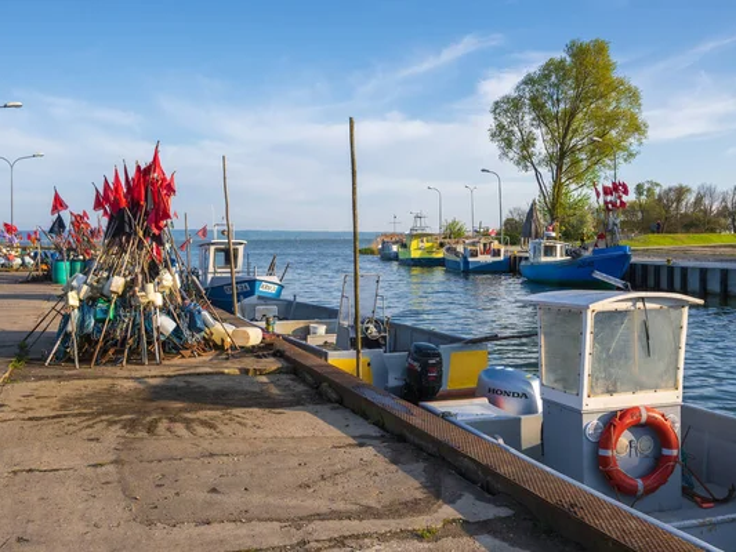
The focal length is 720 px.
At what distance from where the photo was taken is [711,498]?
279 inches

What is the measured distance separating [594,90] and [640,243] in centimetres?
2112

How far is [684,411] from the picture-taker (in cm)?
790

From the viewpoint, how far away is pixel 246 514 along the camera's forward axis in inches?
202

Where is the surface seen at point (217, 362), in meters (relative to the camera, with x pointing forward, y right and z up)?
(11.24, -2.35, -1.35)

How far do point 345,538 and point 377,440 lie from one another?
7.83 feet

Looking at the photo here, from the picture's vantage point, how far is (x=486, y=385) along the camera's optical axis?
9.93 meters

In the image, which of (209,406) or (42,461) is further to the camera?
(209,406)

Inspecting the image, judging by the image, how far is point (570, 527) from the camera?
473 cm

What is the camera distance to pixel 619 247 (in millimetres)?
40264

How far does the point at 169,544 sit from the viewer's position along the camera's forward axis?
462cm

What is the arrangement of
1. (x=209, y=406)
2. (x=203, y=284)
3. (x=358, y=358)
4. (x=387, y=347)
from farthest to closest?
1. (x=203, y=284)
2. (x=387, y=347)
3. (x=358, y=358)
4. (x=209, y=406)

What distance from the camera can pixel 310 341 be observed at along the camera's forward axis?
583 inches

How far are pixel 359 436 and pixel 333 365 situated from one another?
3.74 metres

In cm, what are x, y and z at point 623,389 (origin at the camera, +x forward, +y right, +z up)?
(679, 239, -106)

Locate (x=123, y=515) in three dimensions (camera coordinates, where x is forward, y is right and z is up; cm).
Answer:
(510, -174, -170)

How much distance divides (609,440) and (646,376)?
753mm

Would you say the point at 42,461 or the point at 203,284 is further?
the point at 203,284

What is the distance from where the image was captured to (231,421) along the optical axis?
781 cm

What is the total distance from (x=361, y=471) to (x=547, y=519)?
175cm

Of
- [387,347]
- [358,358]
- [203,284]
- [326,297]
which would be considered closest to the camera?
[358,358]

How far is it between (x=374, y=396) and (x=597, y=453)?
2510 mm

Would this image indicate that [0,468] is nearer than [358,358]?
Yes
